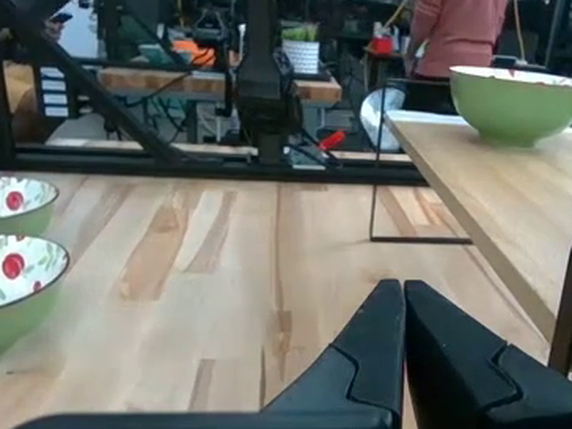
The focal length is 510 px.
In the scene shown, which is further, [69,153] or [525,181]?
[69,153]

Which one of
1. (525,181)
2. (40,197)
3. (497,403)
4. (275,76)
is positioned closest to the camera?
(497,403)

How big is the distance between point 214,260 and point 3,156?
398mm

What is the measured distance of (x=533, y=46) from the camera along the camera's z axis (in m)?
3.37

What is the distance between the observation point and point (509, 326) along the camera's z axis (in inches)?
16.51

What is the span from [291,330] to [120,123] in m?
0.47

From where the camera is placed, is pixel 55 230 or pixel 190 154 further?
pixel 190 154

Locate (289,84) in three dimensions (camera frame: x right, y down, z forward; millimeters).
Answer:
(8, -179, 711)

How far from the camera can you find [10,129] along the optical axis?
0.74m

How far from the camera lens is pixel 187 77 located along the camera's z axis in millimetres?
1692

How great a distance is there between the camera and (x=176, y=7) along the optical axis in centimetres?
285.4

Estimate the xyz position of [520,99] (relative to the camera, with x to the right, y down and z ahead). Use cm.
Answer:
(18.6, -9.1, 38.2)

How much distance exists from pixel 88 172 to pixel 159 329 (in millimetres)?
413

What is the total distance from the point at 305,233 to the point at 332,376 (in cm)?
52.1

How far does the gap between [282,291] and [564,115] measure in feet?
0.94

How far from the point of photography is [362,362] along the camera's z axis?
6.8 cm

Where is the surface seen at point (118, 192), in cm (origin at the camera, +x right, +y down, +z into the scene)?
(-20.9, -2.8, 69.1)

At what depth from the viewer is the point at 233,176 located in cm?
75.3

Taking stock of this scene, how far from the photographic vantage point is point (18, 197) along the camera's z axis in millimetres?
555

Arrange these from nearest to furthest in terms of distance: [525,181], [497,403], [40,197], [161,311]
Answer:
1. [497,403]
2. [525,181]
3. [161,311]
4. [40,197]

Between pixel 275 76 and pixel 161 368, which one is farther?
pixel 275 76

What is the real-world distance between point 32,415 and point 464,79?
38.8 cm

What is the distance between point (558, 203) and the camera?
27.5cm
